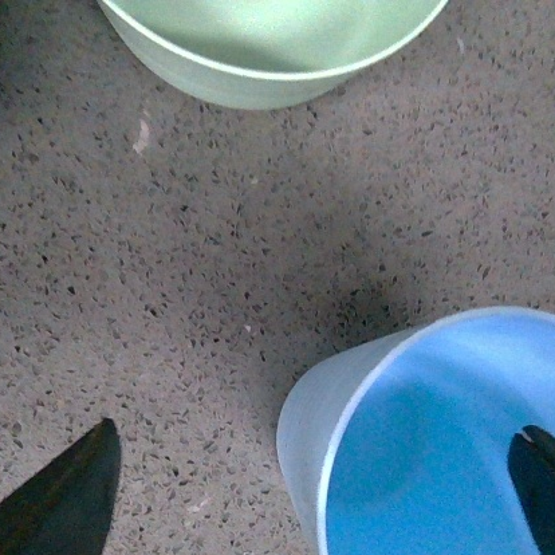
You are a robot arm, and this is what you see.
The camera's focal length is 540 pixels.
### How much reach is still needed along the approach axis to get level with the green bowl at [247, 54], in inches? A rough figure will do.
5 inches

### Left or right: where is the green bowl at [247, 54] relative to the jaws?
Left

